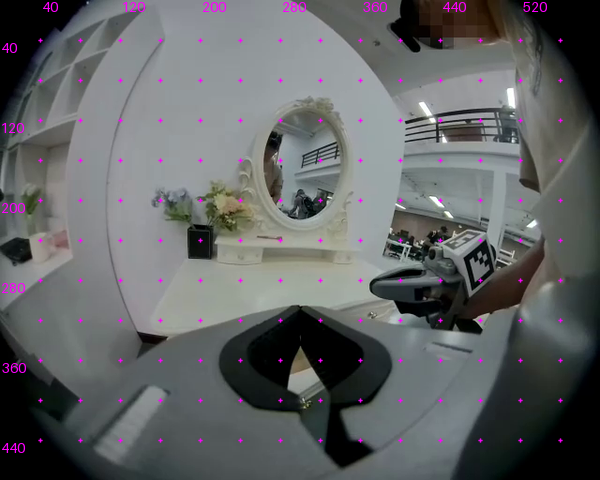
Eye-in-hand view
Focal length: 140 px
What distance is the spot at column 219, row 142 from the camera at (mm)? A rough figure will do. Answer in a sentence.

Measured from the camera, the spot at column 219, row 142 is 479mm away.

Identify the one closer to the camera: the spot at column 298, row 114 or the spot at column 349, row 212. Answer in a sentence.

Between the spot at column 349, row 212 and the spot at column 298, row 114, the nearer to the camera turns out to be the spot at column 298, row 114.

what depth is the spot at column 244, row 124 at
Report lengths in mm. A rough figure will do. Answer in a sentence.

The depth of the spot at column 244, row 124 is 494mm.

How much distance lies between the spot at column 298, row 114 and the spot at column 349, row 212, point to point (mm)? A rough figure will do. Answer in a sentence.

The spot at column 349, row 212 lies at a distance from the spot at column 298, row 114 of about 612mm.

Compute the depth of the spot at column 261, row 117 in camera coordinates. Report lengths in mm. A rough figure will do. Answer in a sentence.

From the viewpoint of this photo, the spot at column 261, row 117 is 511mm away.

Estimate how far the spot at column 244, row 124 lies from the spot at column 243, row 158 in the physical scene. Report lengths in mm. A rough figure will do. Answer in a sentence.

The distance separating the spot at column 243, row 158 and the spot at column 244, row 124 is roughly 167mm.

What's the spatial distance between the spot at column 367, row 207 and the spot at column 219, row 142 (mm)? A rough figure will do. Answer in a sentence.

The distance separating the spot at column 367, row 207 and the spot at column 219, row 142 is roughly 936mm.

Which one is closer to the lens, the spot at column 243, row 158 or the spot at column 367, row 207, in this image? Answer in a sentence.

In the depth comparison of the spot at column 243, row 158 and the spot at column 367, row 207, the closer one is the spot at column 243, row 158.

